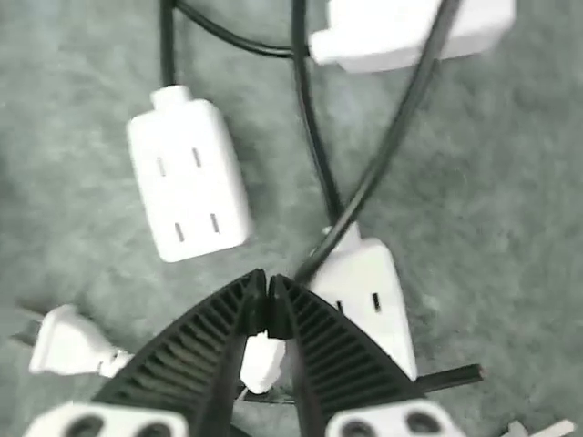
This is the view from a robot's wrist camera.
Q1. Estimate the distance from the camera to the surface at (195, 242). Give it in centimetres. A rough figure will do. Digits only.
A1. 14

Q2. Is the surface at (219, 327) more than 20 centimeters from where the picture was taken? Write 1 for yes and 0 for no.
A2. 0

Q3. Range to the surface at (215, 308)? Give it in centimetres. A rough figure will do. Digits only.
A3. 11

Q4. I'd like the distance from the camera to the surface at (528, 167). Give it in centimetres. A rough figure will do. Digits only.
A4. 14

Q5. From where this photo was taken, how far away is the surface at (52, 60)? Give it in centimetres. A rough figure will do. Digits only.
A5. 15

